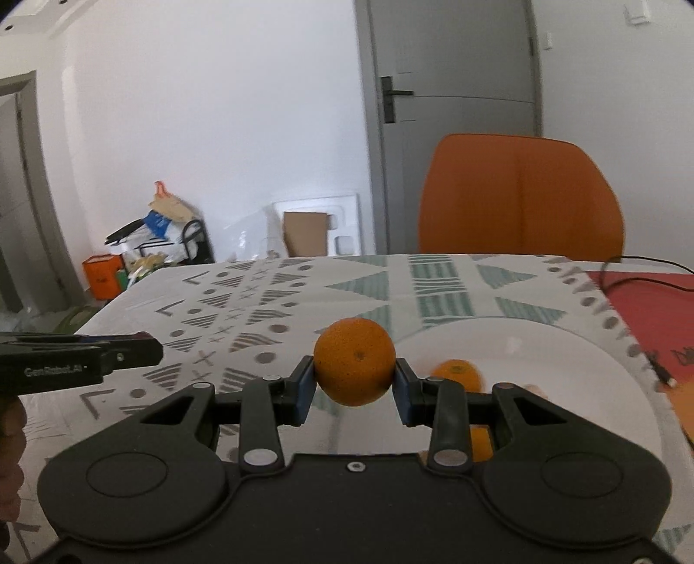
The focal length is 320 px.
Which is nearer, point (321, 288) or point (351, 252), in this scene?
point (321, 288)

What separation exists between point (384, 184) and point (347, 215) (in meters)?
0.248

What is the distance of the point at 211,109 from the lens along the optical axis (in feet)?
4.766

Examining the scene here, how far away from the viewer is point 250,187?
165.7 cm

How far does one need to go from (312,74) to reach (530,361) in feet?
5.260

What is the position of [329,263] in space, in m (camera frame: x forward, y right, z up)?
(0.445, -0.037, 0.034)

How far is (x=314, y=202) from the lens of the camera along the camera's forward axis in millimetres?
1643

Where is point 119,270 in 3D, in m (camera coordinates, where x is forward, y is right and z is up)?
(1.837, -1.671, 0.124)

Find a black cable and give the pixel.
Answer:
(629, 279)

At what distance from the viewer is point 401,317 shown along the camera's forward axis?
0.316 m

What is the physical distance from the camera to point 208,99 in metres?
1.423

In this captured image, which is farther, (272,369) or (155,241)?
(155,241)

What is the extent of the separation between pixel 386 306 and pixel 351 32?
1517 millimetres

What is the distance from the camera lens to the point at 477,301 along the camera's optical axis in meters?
0.327

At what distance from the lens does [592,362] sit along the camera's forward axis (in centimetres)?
18.7

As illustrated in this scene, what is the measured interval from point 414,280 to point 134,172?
2.130 metres

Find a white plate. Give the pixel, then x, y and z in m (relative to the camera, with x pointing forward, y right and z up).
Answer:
(563, 361), at (0.202, 0.155, -0.055)

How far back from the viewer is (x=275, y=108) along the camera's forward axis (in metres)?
1.433

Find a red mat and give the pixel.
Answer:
(651, 312)

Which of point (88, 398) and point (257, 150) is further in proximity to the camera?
point (257, 150)
